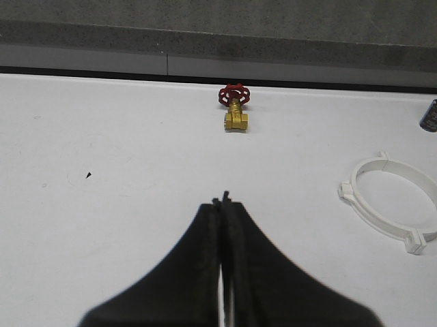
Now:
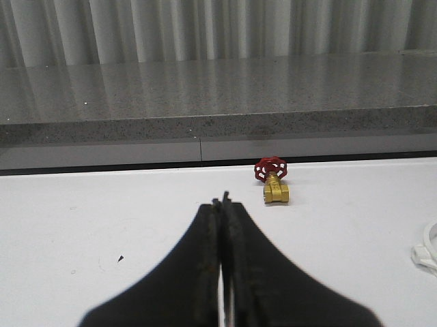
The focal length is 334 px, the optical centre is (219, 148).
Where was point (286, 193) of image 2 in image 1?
[245, 122]
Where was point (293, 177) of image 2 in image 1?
[253, 103]
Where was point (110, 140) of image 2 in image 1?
[70, 45]
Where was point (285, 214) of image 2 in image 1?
[242, 142]
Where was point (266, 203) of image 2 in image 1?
[226, 129]
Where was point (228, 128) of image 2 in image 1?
[196, 46]
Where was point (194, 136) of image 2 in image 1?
[161, 51]
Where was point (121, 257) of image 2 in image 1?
[89, 173]
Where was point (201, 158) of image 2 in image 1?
[166, 72]
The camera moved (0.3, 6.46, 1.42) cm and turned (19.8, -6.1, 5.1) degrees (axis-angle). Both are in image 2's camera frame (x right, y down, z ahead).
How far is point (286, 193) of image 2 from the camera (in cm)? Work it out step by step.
Match in image 1: (245, 122)
Lens distortion: small
Corrected for the turn = (245, 122) rotated by (-19.8, 6.1, -5.1) degrees = (286, 236)
Parallax in y = 236 − 193 = 43 px
Pixels from centre = 236 − 148 = 88 px
Depth = (focal length × move down − pixels from centre × move ahead) ÷ parallax = (334 × 6.46 − 88 × 1.42) ÷ 43 = (2157.64 − 124.96) ÷ 43 = 2032.68 ÷ 43 = 47.3 cm
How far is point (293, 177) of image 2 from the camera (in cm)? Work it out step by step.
Match in image 1: (253, 103)
Lens distortion: small
Corrected for the turn = (253, 103) rotated by (-19.8, 6.1, -5.1) degrees = (291, 215)
Parallax in y = 215 − 177 = 38 px
Pixels from centre = 215 − 148 = 67 px
Depth = (focal length × move down − pixels from centre × move ahead) ÷ parallax = (334 × 6.46 − 67 × 1.42) ÷ 38 = (2157.64 − 95.14) ÷ 38 = 2062.5 ÷ 38 = 54.3 cm
